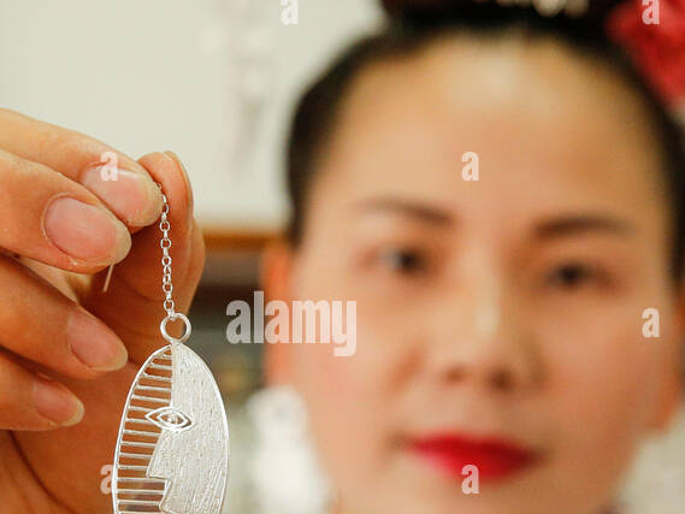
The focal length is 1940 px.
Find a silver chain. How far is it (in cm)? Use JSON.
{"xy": [167, 283], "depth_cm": 39.7}
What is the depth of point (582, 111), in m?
0.632
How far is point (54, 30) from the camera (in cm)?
77.1
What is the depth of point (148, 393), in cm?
40.6
